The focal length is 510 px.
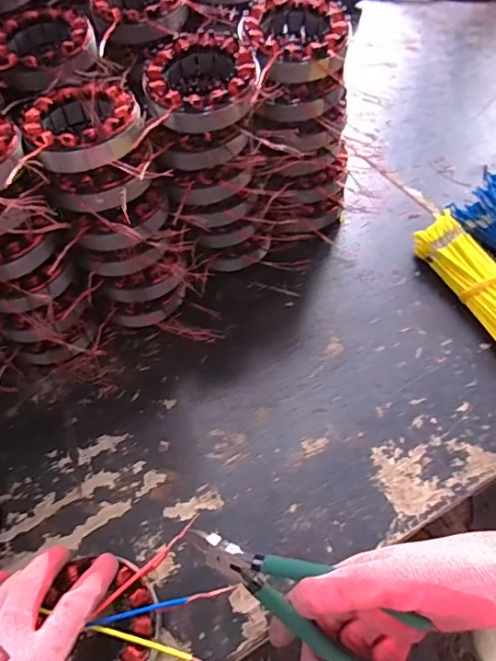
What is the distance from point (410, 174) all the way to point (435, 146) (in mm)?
64

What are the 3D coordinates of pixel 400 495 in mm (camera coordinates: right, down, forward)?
(117, 128, 396)

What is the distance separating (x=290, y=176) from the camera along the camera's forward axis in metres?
0.528

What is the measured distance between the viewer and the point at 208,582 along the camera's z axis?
0.351 metres

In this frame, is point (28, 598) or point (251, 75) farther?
point (251, 75)

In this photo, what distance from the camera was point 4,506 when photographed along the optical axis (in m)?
0.380

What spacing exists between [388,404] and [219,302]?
184 mm

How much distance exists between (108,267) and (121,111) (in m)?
0.119

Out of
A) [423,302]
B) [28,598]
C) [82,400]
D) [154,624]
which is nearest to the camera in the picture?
[28,598]

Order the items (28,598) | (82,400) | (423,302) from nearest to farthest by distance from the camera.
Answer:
(28,598) < (82,400) < (423,302)

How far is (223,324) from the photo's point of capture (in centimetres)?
49.0

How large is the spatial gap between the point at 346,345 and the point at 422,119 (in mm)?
358

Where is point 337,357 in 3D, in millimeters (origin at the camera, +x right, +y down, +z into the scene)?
(80, 26, 476)

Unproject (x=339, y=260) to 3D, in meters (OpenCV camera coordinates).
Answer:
(0.092, -0.069, 0.545)

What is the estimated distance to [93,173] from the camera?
383mm

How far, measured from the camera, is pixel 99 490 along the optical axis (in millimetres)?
395

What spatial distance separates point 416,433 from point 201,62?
0.346m

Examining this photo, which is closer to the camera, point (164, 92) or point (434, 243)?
point (164, 92)

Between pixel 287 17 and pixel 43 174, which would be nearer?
pixel 43 174

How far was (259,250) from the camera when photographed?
1.707 ft

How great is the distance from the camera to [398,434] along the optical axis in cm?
42.8

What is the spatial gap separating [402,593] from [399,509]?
0.426 ft

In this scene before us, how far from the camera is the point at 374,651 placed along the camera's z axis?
0.316 metres
